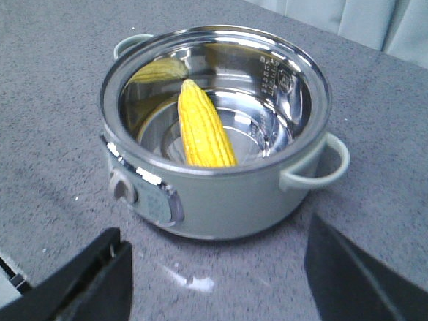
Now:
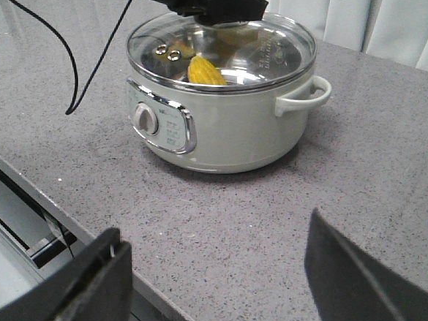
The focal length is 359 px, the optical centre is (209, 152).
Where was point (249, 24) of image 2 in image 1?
[250, 44]
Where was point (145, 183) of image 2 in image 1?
hidden
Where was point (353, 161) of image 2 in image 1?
[367, 215]
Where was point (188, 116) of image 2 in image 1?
[172, 192]
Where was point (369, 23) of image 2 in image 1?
[393, 20]
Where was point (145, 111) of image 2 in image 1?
[120, 182]
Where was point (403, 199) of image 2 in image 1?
[424, 272]
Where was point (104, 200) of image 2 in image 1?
hidden
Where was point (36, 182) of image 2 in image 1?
[4, 244]
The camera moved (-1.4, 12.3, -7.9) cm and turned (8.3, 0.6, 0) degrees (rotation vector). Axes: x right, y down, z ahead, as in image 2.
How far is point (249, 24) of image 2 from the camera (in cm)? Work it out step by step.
Match in image 1: (250, 44)
Lens distortion: small
Without the rotation = (250, 44) rotated by (-8.3, -0.6, 0) degrees = (245, 99)
Disparity in y = 99 - 24 = 75 px
Pixels from centre = 99 - 152 = -53 px
Depth = (focal length * move down - pixels from centre * move ahead) / disparity = (359 * 12.3 - (-53) * (-7.9)) / 75 = (4415.7 - 418.7) / 75 = 3997 / 75 = 53.3 cm
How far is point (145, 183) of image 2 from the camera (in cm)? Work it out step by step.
Match in image 1: hidden, so can't triangulate
Depth ≈ 46.3 cm
